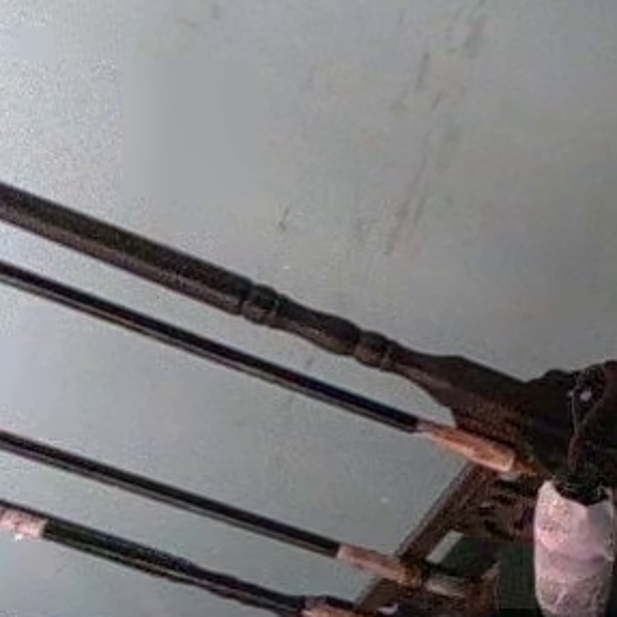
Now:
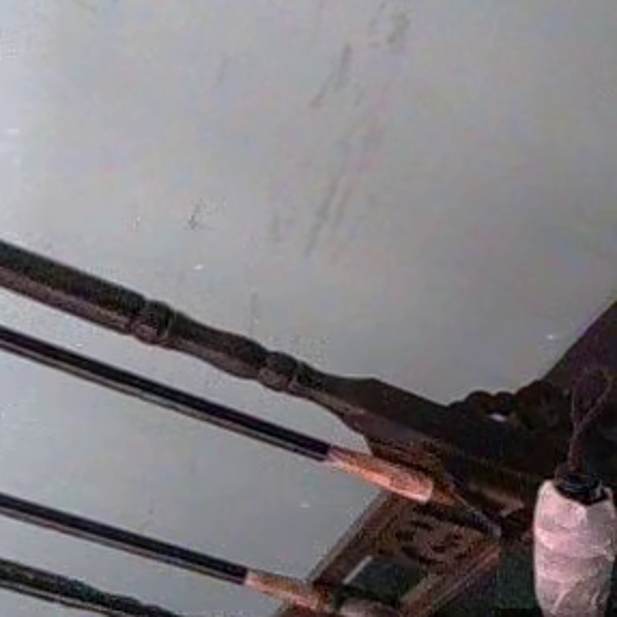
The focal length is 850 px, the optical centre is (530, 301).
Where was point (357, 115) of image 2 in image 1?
[436, 117]
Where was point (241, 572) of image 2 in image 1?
[334, 546]
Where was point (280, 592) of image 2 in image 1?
[370, 564]
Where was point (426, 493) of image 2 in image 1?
[508, 465]
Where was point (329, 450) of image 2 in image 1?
[418, 423]
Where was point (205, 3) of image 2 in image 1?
[296, 17]
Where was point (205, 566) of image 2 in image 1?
[301, 540]
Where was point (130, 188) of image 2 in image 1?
[227, 193]
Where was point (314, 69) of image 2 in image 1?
[396, 75]
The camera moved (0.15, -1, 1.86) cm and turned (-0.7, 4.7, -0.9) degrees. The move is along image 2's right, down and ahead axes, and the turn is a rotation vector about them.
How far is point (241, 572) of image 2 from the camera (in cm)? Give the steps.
In image 1: (334, 546)
Lens distortion: small
Corrected for the turn = (334, 546) rotated by (0.7, -4.7, 0.9) degrees = (256, 537)
Shift in y = 537 - 572 = -35 px
Pixels from centre = 537 - 301 = 236 px
Depth = (focal length · move down - pixels from centre · move ahead) / shift = (850 · (-1) - 236 · 1.86) / (-35) = (-850 - 438.96) / (-35) = -1288.96 / (-35) = 36.8 cm
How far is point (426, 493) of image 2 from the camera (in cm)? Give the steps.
In image 1: (508, 465)
Lens distortion: small
Corrected for the turn = (508, 465) rotated by (0.7, -4.7, 0.9) degrees = (436, 454)
Shift in y = 454 - 493 = -39 px
Pixels from centre = 454 - 301 = 153 px
Depth = (focal length · move down - pixels from centre · move ahead) / shift = (850 · (-1) - 153 · 1.86) / (-39) = (-850 - 284.58) / (-39) = -1134.58 / (-39) = 29.1 cm
